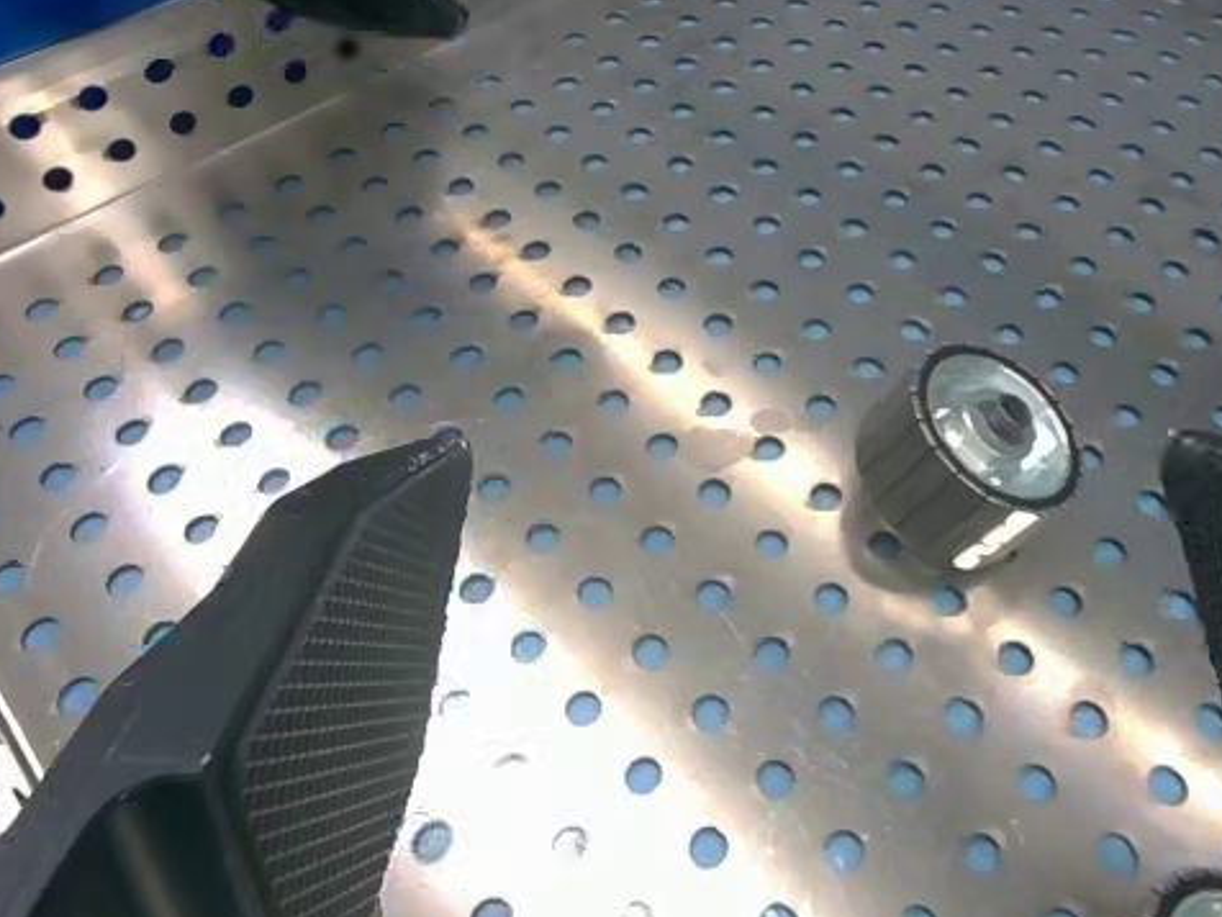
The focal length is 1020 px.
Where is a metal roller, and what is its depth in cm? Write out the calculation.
Location: (963, 458)
Endpoints: (898, 386), (1033, 527)
Size in pixels = √((1033 - 898)² + (527 - 386)²) = 195 px
Actual size ≈ 3.6 cm
Depth = focal length · actual size / size in pixels = 1020 · 3.6 / 195 = 18.8 cm
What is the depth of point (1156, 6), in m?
0.353
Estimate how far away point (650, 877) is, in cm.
17.1
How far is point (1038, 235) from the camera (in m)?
0.280
